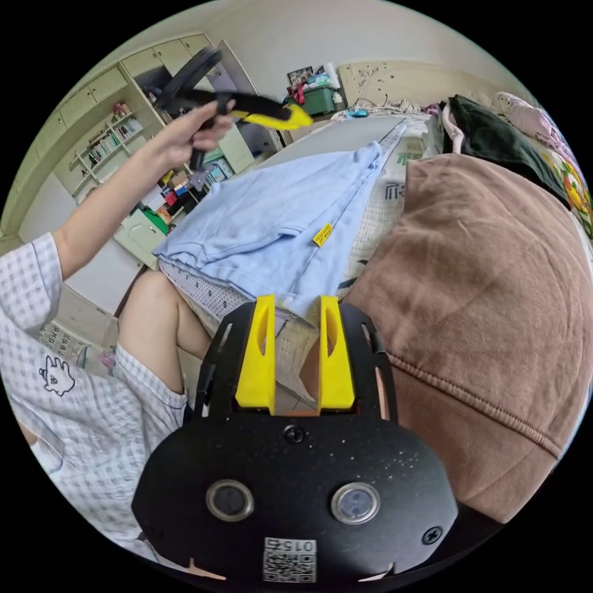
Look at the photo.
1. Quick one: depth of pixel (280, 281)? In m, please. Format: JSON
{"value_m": 0.224}
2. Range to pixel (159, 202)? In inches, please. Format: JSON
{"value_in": 67.0}
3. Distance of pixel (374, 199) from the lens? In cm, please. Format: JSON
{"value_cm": 27.1}
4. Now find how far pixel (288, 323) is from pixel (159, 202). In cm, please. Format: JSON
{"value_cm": 273.4}
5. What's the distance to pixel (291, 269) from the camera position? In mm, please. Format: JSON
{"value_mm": 228}
